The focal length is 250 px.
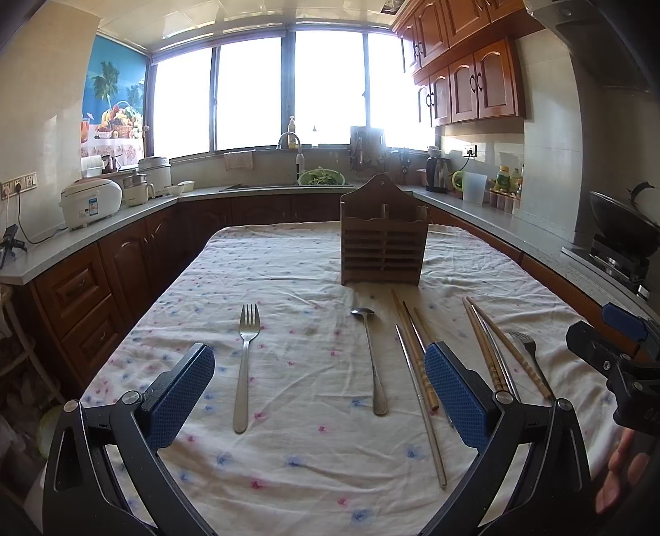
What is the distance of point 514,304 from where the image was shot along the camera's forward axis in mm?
352

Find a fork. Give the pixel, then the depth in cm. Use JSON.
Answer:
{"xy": [246, 363], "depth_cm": 26.0}

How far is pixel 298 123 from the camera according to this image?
1.83 m

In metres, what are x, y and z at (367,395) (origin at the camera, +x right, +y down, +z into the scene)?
(0.048, 0.121, 0.223)

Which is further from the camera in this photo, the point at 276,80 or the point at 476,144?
the point at 276,80

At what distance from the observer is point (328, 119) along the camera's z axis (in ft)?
6.03

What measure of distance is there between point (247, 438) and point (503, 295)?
46.0 cm

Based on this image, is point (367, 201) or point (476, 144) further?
point (476, 144)

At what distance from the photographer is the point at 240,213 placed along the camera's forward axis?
141.4cm

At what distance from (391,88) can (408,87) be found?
0.495ft

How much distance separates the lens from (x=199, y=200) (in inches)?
53.77

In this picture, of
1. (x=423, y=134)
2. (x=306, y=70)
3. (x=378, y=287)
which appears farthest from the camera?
(x=423, y=134)

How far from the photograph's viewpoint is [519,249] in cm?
55.6

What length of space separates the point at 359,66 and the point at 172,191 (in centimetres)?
182.0

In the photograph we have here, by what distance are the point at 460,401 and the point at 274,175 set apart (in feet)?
6.40

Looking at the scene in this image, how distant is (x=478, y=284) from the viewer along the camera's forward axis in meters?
0.42

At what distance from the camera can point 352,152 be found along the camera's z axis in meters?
1.62

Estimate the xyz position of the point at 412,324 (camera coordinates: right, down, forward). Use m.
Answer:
(0.130, 0.073, 0.325)
